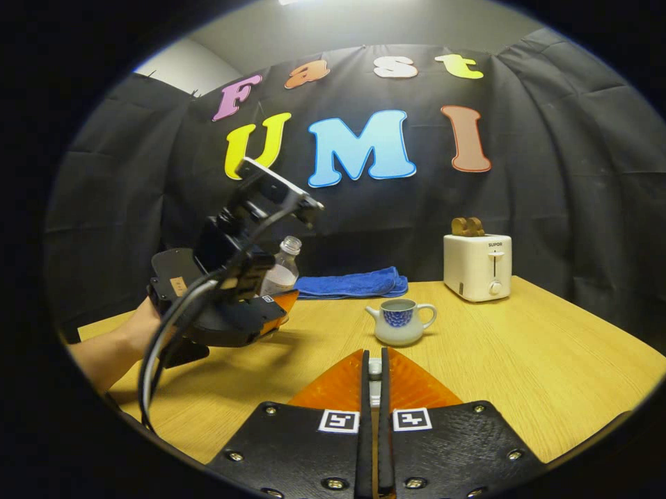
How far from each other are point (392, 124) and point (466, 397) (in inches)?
32.73

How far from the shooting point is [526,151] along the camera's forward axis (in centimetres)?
48.7

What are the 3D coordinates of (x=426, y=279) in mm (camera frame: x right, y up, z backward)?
(297, -111, -661)

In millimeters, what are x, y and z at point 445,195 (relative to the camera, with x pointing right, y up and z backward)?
(346, 198, -618)

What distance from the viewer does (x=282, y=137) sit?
734mm

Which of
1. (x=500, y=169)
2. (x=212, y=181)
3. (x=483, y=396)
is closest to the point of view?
(x=483, y=396)

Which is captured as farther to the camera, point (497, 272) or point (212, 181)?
point (212, 181)

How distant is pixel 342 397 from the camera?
0.083m

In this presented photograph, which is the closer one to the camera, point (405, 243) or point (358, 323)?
point (358, 323)

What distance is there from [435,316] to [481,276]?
181 millimetres

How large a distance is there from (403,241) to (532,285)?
0.430 metres

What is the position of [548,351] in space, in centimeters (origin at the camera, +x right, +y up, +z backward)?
(27.9, -15.8, -15.8)

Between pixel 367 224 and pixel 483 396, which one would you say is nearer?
pixel 483 396

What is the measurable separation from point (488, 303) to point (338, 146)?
2.290 ft

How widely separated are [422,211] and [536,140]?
0.570 metres

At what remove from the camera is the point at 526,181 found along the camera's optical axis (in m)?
0.505

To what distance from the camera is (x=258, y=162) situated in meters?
0.745

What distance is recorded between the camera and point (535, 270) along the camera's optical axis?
0.501m

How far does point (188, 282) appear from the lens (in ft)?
2.855

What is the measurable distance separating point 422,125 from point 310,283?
27.73 inches

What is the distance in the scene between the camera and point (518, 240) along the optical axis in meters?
0.549

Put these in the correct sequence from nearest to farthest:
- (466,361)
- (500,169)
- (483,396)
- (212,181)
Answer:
1. (483,396)
2. (466,361)
3. (500,169)
4. (212,181)

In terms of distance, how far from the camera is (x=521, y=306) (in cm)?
32.6
